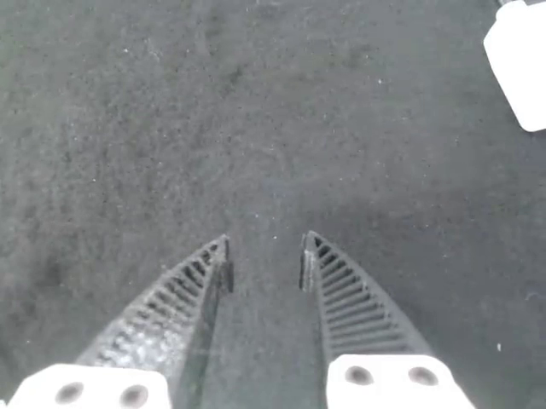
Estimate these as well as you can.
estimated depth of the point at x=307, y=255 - 12.2 cm
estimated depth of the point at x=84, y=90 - 18.9 cm
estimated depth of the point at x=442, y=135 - 16.3 cm
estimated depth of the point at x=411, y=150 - 16.3 cm
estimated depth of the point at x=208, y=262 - 11.6 cm
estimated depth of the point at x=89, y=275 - 16.7 cm
